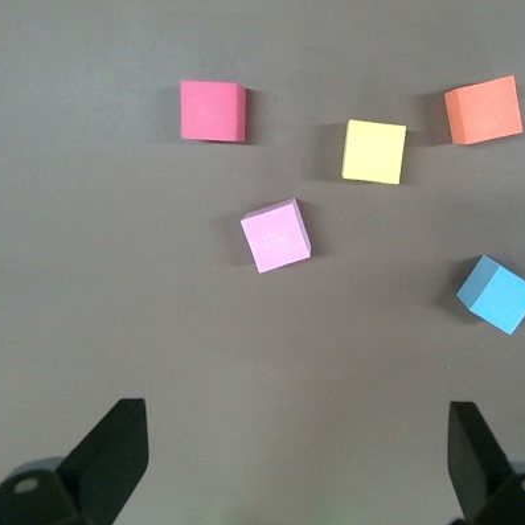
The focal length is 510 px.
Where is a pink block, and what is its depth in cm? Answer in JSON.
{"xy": [274, 230], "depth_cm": 56.2}
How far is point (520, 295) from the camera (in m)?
0.58
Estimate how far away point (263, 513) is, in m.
0.70
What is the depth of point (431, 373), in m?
0.66
